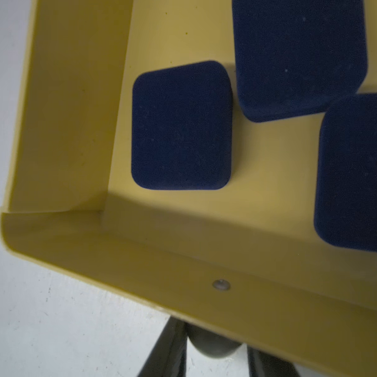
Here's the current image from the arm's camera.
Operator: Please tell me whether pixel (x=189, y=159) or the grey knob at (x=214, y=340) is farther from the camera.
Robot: pixel (x=189, y=159)
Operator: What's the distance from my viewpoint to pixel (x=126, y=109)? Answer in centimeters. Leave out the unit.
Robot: 14.6
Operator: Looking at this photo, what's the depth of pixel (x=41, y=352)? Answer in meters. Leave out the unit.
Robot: 0.164
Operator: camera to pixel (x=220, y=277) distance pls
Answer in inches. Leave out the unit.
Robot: 4.0
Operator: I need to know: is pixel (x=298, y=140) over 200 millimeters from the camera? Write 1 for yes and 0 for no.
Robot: 0
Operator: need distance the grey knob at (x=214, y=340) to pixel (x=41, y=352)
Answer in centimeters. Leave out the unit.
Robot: 16.0
